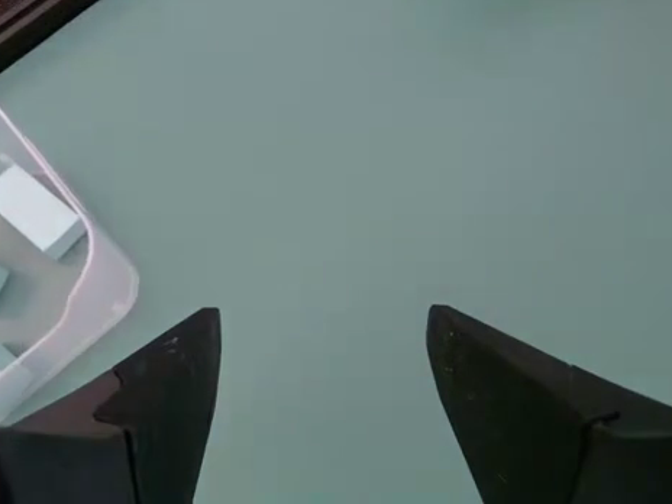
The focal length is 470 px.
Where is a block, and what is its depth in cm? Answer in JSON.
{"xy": [21, 199], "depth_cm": 28.1}
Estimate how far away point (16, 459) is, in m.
0.036
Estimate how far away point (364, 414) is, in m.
0.250
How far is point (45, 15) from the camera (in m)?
0.325
